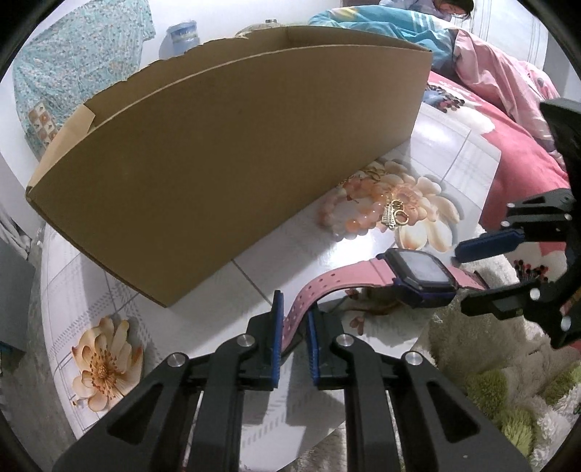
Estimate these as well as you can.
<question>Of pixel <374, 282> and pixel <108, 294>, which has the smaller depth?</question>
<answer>Pixel <374, 282> is nearer.</answer>
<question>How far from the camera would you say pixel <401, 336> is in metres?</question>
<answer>Roughly 0.115m.</answer>
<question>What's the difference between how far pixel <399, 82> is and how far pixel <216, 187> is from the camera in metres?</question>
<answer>Close to 0.032m.</answer>
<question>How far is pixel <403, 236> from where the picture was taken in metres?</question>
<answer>I'd say 0.150m.</answer>
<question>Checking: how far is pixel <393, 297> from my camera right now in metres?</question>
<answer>0.127m from the camera.</answer>
